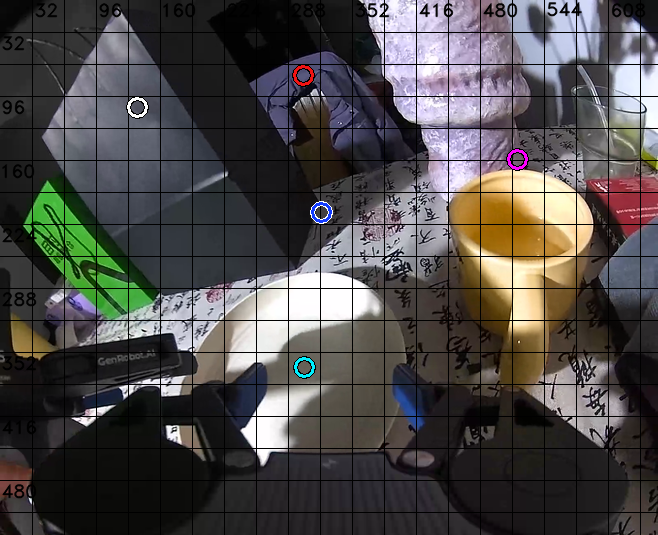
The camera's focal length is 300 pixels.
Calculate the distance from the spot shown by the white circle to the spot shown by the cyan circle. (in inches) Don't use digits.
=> eleven inches
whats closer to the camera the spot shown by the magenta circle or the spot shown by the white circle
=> the spot shown by the white circle
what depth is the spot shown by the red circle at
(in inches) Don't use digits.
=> thirty inches
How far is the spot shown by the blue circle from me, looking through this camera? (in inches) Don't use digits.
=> sixteen inches
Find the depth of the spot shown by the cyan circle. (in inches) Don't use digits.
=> ten inches
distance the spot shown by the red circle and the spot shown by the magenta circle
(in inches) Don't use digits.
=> thirty-one inches
